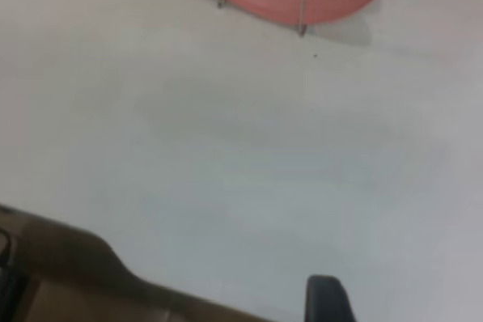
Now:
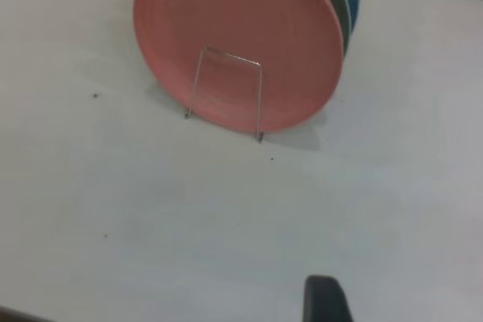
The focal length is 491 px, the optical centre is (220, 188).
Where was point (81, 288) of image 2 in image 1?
[112, 198]
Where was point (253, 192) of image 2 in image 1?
[292, 95]
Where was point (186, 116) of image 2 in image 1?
[219, 6]
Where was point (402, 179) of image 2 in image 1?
[462, 80]
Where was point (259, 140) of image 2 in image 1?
[301, 34]
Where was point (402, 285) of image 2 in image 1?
[449, 200]
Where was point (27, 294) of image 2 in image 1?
[59, 202]
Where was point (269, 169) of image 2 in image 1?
[311, 69]
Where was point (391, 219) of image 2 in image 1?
[444, 127]
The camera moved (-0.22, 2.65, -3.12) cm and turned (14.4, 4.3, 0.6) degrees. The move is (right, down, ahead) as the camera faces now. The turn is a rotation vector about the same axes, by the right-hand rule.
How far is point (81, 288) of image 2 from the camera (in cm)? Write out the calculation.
Match in image 1: (112, 198)
Lens distortion: small
With the camera's turn undone = (112, 198) rotated by (-14.4, -4.3, -0.6) degrees = (68, 328)
Shift in y = 328 − 288 = 40 px
Pixels from centre = 328 − 188 = 140 px
Depth = (focal length × move down − pixels from centre × move ahead) ÷ shift = (491 × 2.65 − 140 × (-3.12)) ÷ 40 = (1301.15 − (-436.8)) ÷ 40 = 1737.95 ÷ 40 = 43.4 cm
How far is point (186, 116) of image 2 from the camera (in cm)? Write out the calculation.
Match in image 1: (219, 6)
Lens distortion: small
With the camera's turn undone = (219, 6) rotated by (-14.4, -4.3, -0.6) degrees = (182, 137)
Shift in y = 137 − 116 = 21 px
Pixels from centre = 137 − 188 = -51 px
Depth = (focal length × move down − pixels from centre × move ahead) ÷ shift = (491 × 2.65 − (-51) × (-3.12)) ÷ 21 = (1301.15 − 159.12) ÷ 21 = 1142.03 ÷ 21 = 54.4 cm
